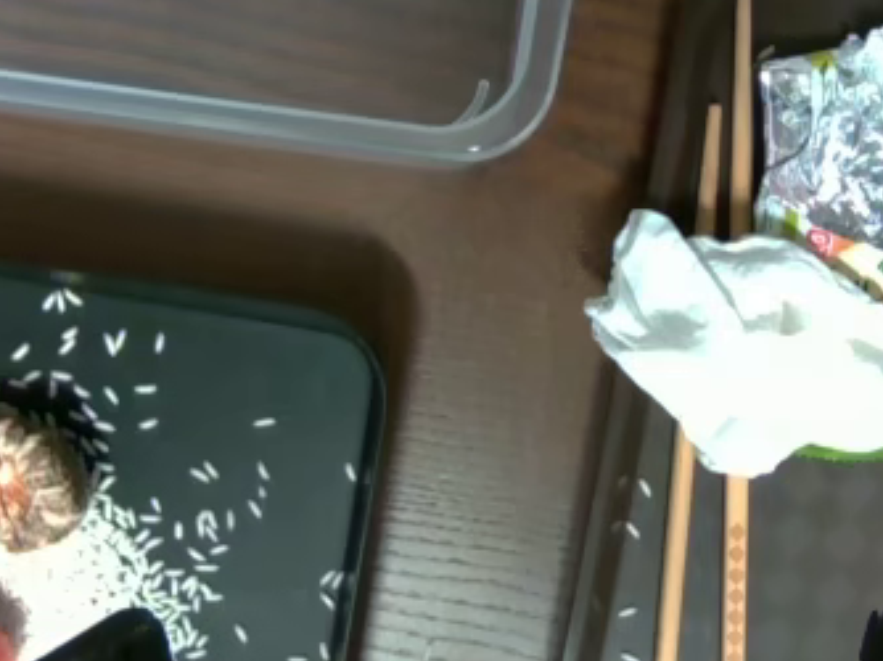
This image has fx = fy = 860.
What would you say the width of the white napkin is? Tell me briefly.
That'd be about 6.2cm.
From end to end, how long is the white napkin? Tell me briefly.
close to 9.8cm
